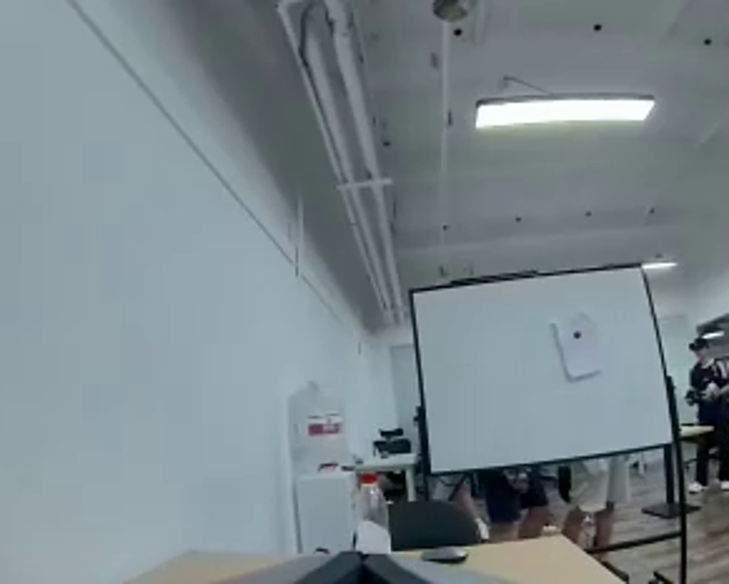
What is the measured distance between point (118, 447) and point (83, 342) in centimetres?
25.3

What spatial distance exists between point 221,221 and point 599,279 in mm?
1691

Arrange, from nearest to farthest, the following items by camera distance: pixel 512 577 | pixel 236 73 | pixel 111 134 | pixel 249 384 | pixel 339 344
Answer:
pixel 512 577, pixel 111 134, pixel 249 384, pixel 236 73, pixel 339 344

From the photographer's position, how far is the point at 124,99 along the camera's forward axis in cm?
96.7

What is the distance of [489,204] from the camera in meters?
4.494

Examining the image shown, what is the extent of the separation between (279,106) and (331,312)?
1.679 meters

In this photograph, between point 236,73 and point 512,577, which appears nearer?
point 512,577

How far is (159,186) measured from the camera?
1103mm

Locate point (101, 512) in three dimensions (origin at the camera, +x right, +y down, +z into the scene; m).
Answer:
(-0.566, 0.441, 0.614)

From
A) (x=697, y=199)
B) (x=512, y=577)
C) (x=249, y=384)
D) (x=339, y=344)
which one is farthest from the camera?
(x=697, y=199)

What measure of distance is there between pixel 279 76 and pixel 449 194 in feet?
7.870

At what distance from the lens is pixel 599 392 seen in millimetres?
1470

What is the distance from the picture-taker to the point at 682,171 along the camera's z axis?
12.045ft

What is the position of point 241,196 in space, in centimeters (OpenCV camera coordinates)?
(-55.7, -44.7, 171.8)

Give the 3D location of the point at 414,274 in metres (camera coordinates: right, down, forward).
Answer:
(0.682, -0.248, 5.212)

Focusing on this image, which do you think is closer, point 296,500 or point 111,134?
point 111,134

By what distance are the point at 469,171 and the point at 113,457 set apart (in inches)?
155.16

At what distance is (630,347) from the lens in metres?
1.509

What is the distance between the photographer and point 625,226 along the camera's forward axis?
494.6 cm

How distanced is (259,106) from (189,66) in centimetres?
81.9

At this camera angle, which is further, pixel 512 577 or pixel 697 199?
pixel 697 199

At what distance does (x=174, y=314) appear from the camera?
1.079 meters

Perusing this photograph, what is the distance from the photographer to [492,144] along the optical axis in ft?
11.486
